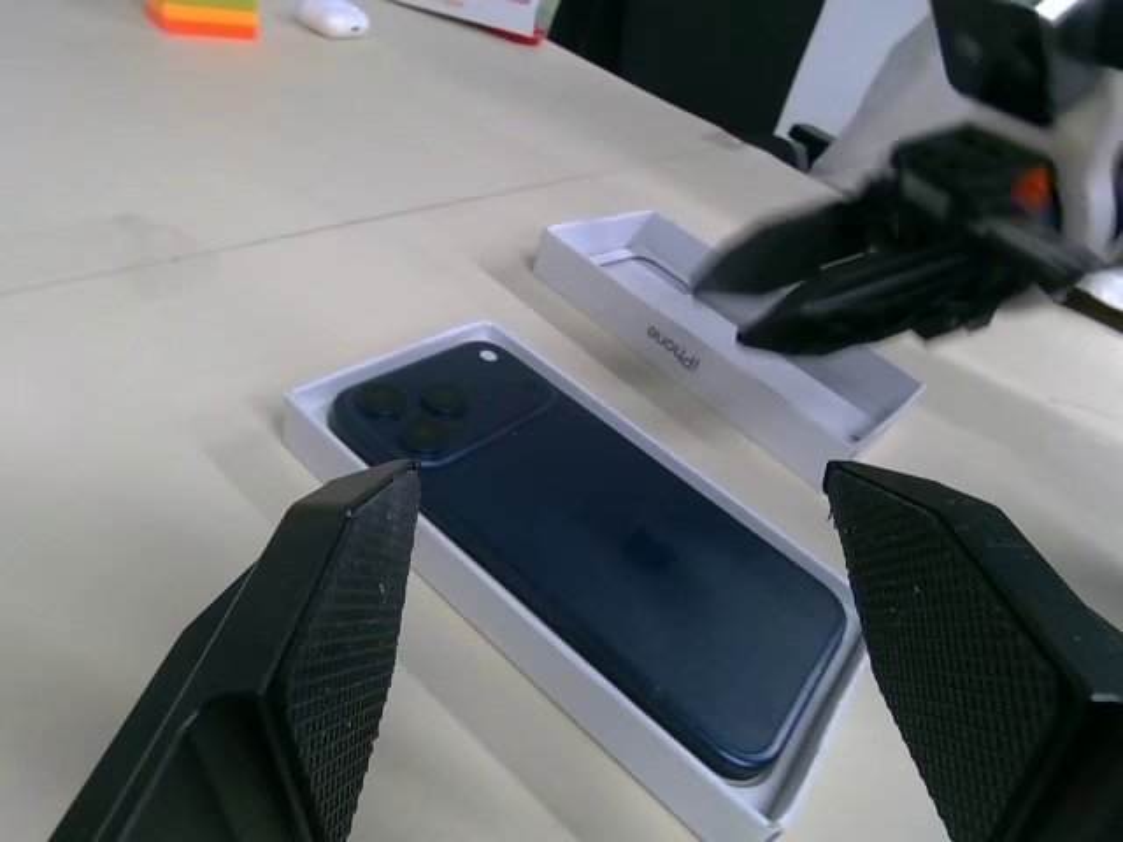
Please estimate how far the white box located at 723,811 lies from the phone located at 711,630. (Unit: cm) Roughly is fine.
5 cm.
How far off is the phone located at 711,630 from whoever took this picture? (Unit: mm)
182 mm.
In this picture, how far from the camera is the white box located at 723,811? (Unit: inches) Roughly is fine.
6 in.
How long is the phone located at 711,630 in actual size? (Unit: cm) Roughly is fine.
15 cm.
